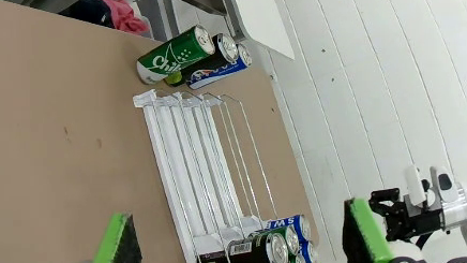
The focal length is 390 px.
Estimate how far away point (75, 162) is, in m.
0.44
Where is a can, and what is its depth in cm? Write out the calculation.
Location: (192, 45)
Edges: (167, 41), (181, 69)
Apparent size = sqrt((181 - 167)^2 + (69 - 41)^2) = 31 px
Real size ≈ 4.9 cm
Depth = focal length * real size / apparent size = 390 * 4.9 / 31 = 61.6 cm
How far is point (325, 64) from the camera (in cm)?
214.7
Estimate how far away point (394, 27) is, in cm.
202.1
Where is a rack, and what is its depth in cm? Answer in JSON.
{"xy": [201, 134], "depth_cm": 73.2}
